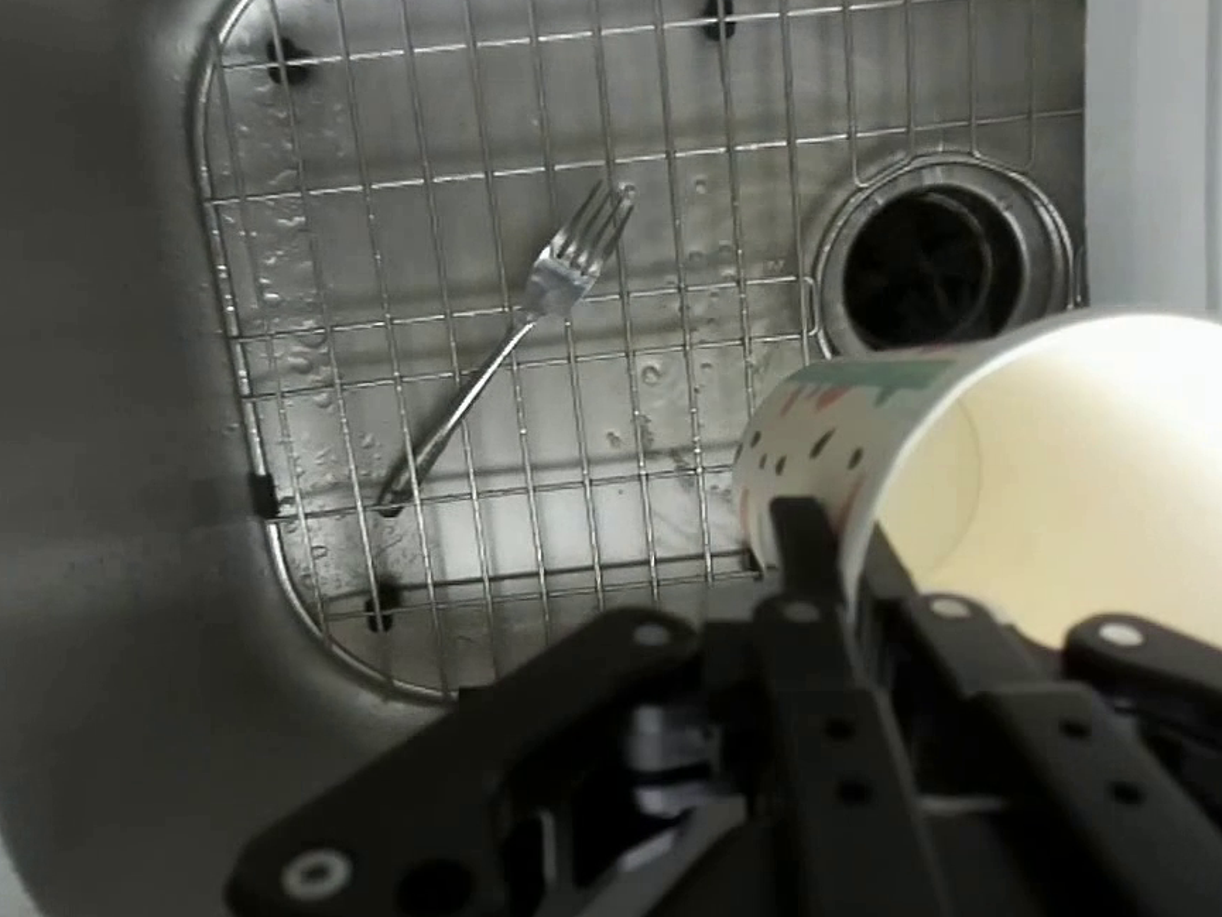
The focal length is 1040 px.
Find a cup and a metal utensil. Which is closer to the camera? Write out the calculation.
Cup: pixel (1104, 462), depth ≈ 20.7 cm
Metal utensil: pixel (564, 274), depth ≈ 46.5 cm
Depths: 20.7 < 46.5
Answer: cup
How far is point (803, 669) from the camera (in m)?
0.112
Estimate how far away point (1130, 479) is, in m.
0.203
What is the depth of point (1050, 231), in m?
0.488
